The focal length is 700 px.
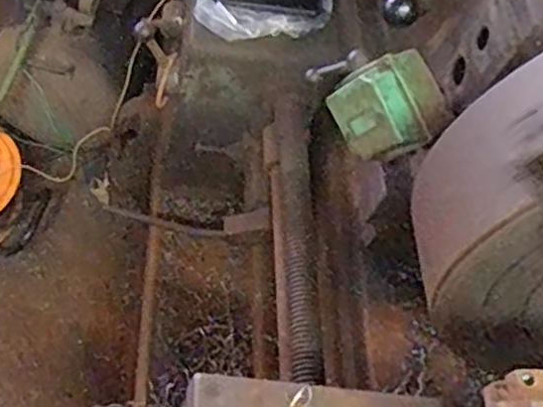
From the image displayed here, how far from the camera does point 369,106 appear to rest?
0.722 meters

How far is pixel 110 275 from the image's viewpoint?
1.515m

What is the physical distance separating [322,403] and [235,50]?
514mm

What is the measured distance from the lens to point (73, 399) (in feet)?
4.519

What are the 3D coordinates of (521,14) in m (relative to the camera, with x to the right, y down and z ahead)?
(0.216, -0.169, 0.664)

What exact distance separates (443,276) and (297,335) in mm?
369

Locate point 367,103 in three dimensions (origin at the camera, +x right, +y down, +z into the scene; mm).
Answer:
(92, -100, 723)

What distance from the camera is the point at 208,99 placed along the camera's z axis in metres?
1.052

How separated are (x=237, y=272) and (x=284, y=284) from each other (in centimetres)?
25.8

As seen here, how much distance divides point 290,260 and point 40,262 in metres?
0.765

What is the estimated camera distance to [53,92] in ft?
4.580

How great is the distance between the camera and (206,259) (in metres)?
1.209

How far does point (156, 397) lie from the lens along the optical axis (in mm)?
1072

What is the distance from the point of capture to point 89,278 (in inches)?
59.31

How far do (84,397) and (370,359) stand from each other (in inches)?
28.48

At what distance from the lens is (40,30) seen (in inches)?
50.39

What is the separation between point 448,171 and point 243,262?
2.190 ft

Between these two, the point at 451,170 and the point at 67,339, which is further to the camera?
the point at 67,339

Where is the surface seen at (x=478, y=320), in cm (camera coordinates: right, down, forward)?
(16.0, 9.1, 62.1)
